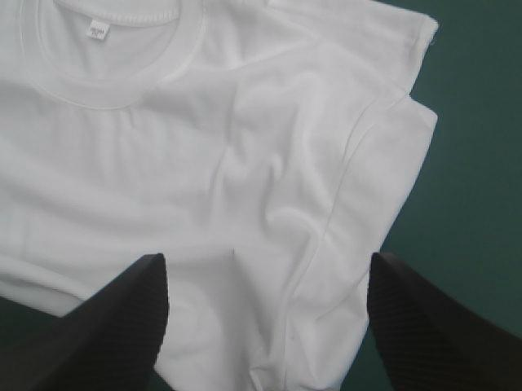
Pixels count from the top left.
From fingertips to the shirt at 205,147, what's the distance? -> Around 201 millimetres, I'd say.
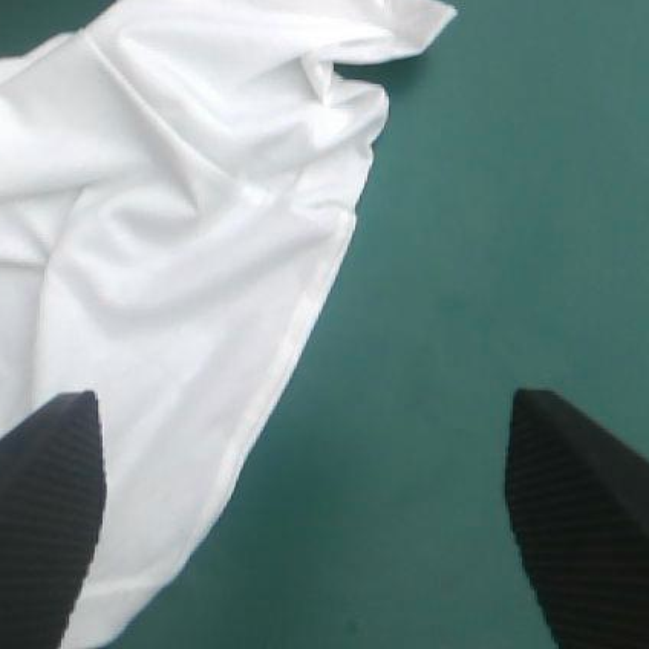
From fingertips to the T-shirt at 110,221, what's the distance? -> Around 235 millimetres, I'd say.
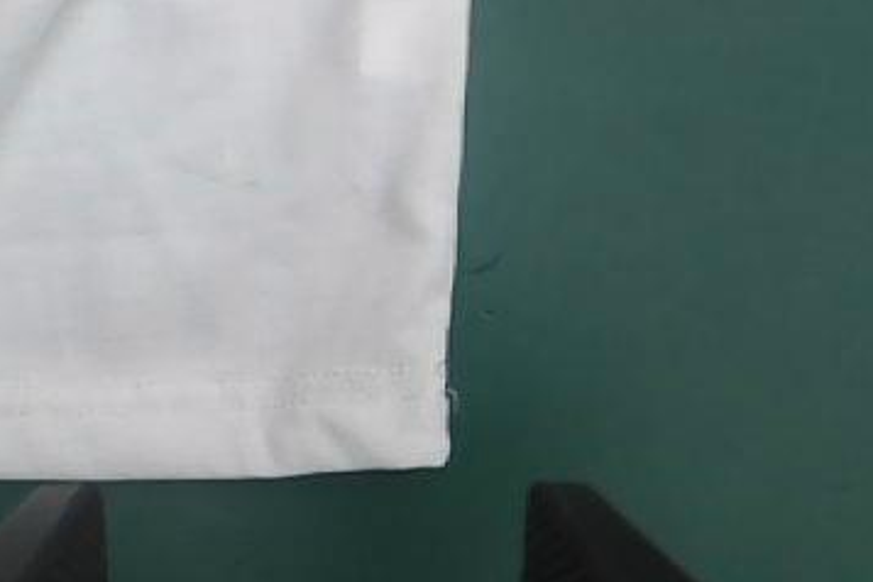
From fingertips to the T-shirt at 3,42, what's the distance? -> Around 178 millimetres, I'd say.
